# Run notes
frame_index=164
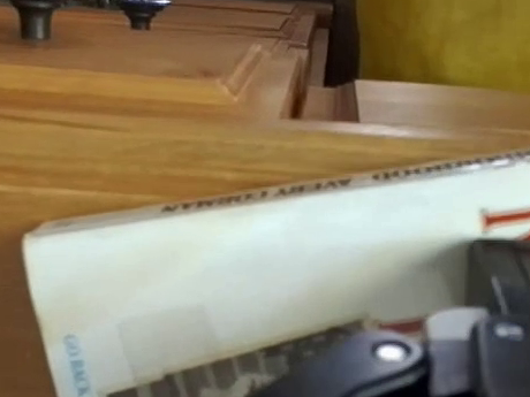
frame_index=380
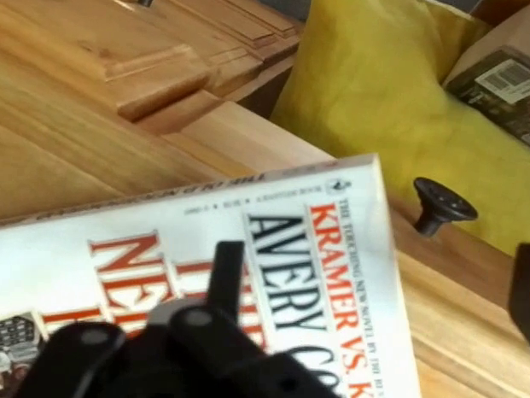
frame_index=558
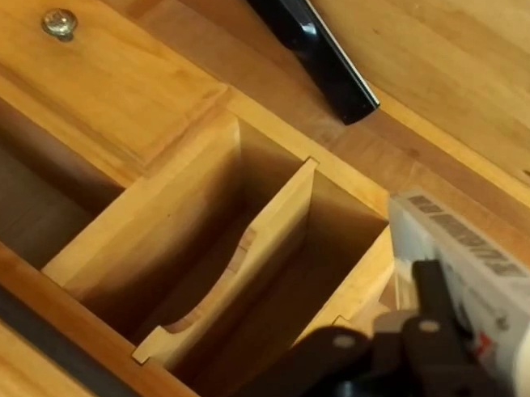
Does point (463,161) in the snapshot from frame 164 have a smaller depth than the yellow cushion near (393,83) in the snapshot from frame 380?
yes
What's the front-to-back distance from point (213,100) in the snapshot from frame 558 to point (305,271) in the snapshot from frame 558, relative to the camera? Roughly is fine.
around 10 cm
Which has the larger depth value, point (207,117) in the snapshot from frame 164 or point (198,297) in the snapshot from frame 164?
point (207,117) in the snapshot from frame 164
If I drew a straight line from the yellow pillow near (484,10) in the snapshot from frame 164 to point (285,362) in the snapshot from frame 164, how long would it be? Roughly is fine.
around 29 cm
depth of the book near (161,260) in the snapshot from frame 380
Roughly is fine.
around 18 cm
